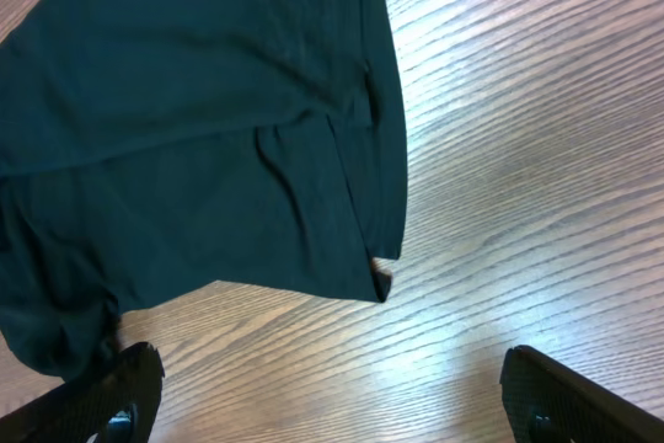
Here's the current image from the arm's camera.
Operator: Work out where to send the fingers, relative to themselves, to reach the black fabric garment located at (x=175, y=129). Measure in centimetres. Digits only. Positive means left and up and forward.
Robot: [+13, +0, +26]
